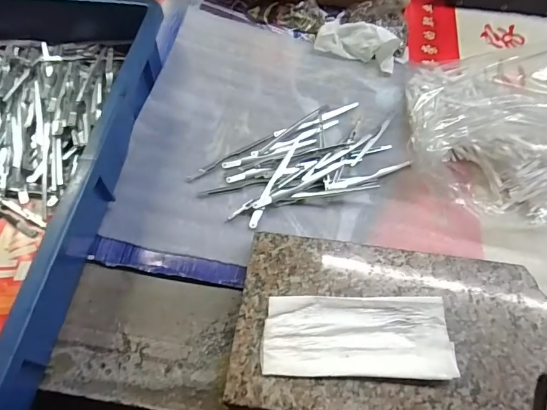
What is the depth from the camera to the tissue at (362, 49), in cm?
46.7
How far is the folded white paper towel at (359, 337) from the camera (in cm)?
28.3
